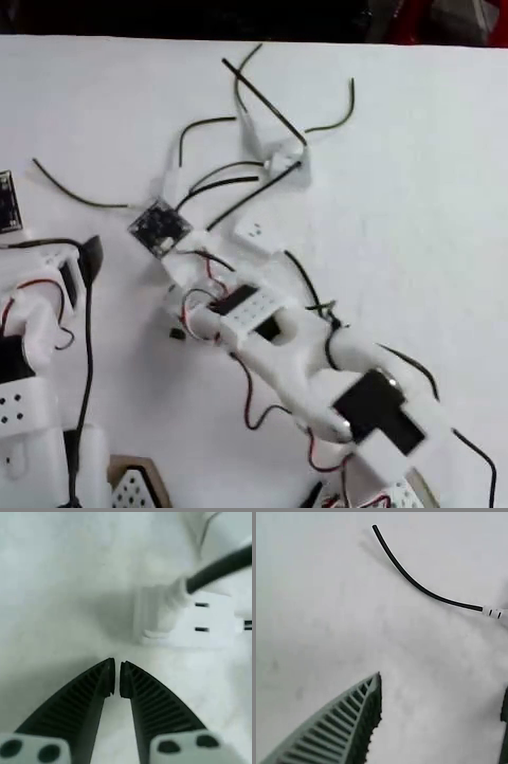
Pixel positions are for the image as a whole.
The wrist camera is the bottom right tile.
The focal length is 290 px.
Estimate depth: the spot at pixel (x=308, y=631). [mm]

250 mm

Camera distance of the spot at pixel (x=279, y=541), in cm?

28.7 cm

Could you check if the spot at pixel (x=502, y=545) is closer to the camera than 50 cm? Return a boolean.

True

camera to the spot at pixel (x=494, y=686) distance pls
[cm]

22.6 cm

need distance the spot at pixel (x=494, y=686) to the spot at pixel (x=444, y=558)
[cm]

12.4 cm

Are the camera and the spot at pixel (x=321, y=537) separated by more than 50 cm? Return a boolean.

False

